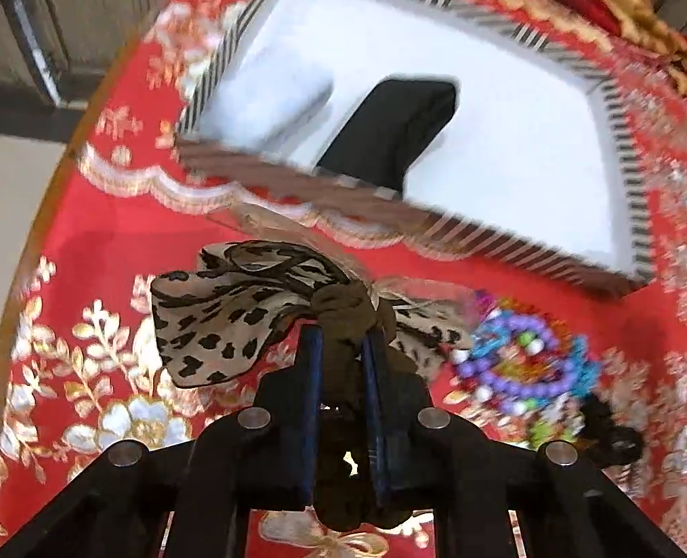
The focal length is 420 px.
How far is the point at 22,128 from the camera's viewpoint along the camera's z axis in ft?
3.310

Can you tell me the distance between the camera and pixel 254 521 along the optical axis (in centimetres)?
18.5

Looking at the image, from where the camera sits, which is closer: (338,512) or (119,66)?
(338,512)

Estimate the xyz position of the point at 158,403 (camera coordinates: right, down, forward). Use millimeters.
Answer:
(-94, 65, 193)

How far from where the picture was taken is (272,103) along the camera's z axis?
21.6cm

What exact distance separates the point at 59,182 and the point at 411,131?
21.7cm

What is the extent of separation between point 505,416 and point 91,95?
4.584 feet

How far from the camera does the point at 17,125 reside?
100.7 cm

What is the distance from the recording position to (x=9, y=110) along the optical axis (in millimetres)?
1010

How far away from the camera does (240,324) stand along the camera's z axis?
0.156m

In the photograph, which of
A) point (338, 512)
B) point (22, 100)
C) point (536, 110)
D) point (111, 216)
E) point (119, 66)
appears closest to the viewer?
point (338, 512)

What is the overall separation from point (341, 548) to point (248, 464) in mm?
163

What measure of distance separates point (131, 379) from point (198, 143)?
13.0 centimetres

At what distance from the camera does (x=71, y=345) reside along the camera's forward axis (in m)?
0.186

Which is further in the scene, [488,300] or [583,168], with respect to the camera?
[583,168]

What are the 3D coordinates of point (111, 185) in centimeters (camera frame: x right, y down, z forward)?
(-13.6, -5.2, 21.3)

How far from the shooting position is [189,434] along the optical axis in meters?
0.192

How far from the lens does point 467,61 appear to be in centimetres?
31.6

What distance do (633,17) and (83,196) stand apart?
2.289 feet

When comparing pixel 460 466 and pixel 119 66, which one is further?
pixel 119 66

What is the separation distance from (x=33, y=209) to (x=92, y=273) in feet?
3.604

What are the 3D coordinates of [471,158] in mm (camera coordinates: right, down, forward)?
(92, -85, 281)

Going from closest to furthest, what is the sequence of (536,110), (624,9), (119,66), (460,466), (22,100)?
(460,466), (119,66), (536,110), (624,9), (22,100)
